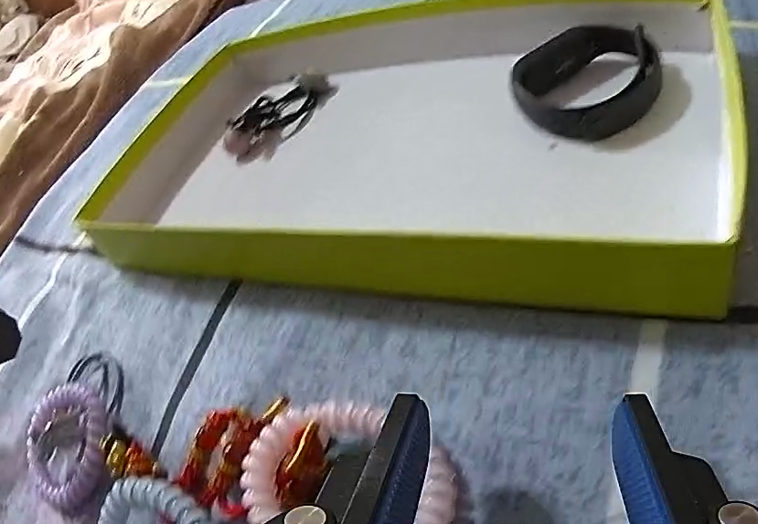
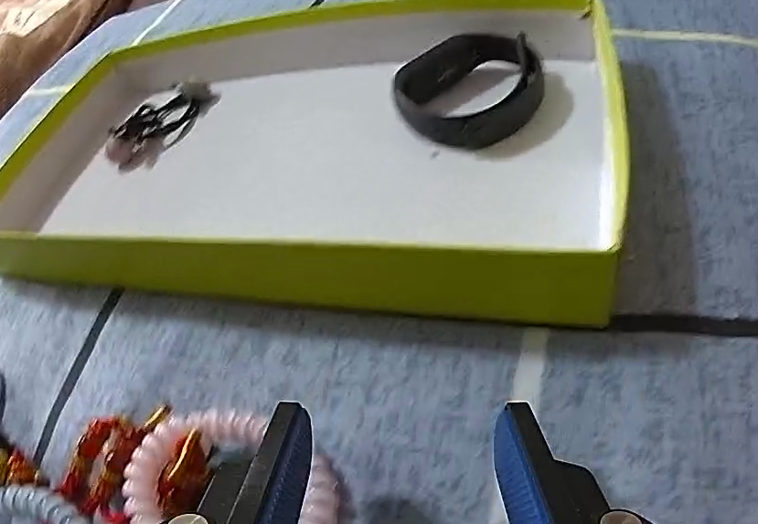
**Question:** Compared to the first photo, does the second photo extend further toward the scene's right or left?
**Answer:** right

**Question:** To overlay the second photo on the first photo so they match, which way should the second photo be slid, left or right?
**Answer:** right

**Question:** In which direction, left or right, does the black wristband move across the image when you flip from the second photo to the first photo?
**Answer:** right

